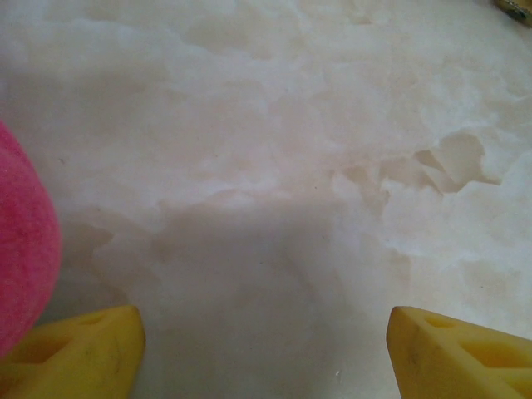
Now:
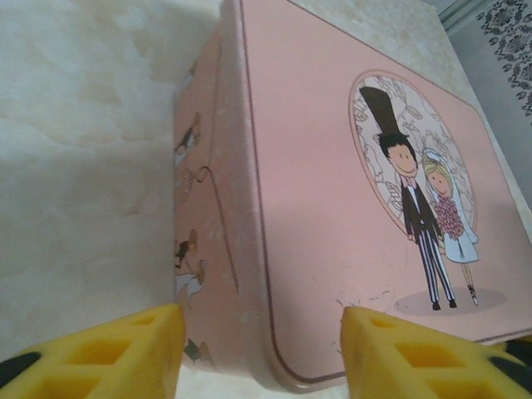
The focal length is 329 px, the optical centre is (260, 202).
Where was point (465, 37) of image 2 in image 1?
out of view
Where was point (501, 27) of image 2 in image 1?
out of view
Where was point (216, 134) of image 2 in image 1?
out of view
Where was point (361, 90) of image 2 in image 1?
out of view
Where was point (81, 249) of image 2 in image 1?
[320, 49]
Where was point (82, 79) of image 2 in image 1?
out of view
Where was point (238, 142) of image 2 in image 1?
out of view
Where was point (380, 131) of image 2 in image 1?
out of view
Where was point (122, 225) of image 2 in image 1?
[356, 33]
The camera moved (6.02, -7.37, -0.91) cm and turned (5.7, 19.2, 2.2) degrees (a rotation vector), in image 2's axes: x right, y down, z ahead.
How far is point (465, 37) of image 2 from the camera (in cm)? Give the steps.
In image 1: out of view, so can't triangulate
Estimated depth ≈ 65.1 cm
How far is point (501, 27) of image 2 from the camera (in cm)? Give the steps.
In image 1: out of view, so can't triangulate
Estimated depth ≈ 60.6 cm
